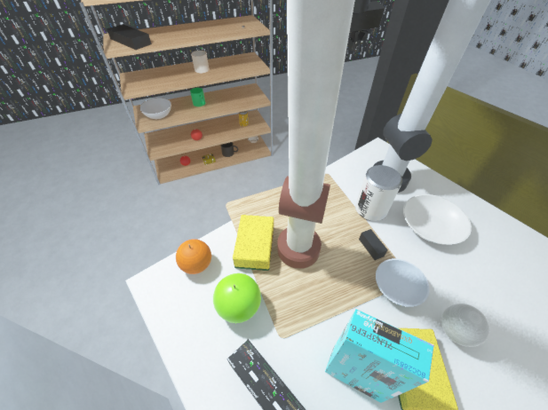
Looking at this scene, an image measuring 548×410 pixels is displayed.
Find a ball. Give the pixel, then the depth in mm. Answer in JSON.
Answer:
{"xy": [465, 325], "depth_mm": 442}

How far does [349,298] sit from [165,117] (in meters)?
1.601

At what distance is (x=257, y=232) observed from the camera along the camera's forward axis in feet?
1.911

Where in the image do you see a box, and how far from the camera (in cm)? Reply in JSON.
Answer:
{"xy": [379, 358], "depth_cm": 31.2}

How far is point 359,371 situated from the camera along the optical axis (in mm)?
374

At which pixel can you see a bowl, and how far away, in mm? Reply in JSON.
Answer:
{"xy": [437, 219], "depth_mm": 651}

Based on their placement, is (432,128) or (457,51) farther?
(432,128)

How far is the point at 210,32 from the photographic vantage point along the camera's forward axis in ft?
4.977

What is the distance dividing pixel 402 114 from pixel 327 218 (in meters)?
0.272

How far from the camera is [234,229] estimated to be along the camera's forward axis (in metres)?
0.638

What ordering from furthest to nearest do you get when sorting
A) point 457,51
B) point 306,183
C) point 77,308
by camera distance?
point 77,308, point 457,51, point 306,183

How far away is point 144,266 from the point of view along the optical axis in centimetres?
153.8

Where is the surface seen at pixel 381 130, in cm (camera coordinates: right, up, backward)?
(74.1, 51.6, -196.0)

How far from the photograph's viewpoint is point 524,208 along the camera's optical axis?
712 mm

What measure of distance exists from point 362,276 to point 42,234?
1.906m

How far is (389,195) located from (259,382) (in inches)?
16.35

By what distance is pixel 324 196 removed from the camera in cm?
44.1

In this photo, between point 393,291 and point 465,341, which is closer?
point 465,341

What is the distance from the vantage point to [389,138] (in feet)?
2.106

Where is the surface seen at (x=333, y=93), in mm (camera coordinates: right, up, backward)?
(57, 107, -274)
